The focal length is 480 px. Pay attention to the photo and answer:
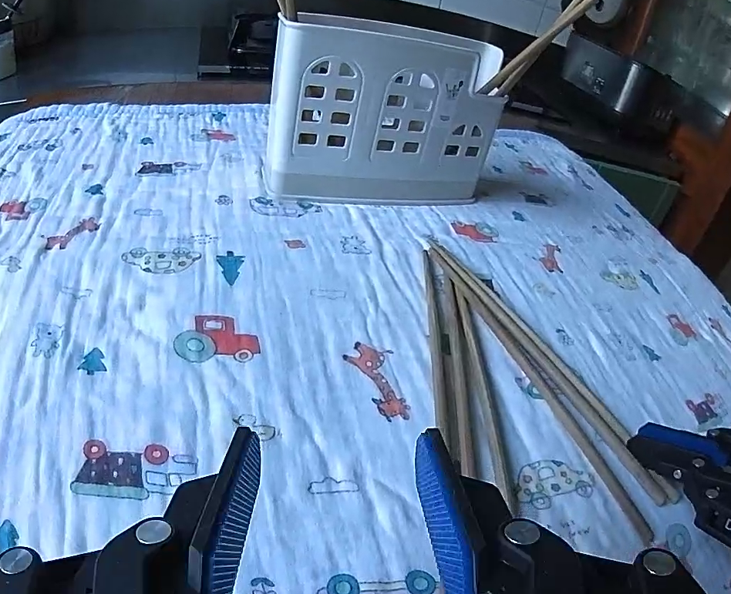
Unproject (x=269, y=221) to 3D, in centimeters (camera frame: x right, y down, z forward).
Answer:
(-7.0, -5.6, 34.4)

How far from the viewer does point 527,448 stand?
232 mm

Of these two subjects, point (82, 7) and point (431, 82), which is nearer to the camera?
point (431, 82)

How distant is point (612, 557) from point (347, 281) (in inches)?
8.89

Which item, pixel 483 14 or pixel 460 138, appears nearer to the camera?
pixel 460 138

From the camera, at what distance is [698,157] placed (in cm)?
95.6

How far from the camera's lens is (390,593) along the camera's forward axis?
0.538 feet

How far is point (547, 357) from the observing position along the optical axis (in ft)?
0.931

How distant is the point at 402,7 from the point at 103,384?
117.9 centimetres

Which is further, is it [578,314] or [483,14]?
[483,14]

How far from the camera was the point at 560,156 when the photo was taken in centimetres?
62.3

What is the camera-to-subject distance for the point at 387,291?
30.4 cm

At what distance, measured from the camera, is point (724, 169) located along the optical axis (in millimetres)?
887

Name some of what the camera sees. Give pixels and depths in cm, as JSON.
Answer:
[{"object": "white utensil holder", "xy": [384, 119], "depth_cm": 34.7}]

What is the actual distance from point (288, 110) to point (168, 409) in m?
0.228

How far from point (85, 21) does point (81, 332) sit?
3.347 feet

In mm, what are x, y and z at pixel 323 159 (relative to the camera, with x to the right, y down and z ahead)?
(-32, -107, 358)

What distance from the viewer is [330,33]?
0.952ft
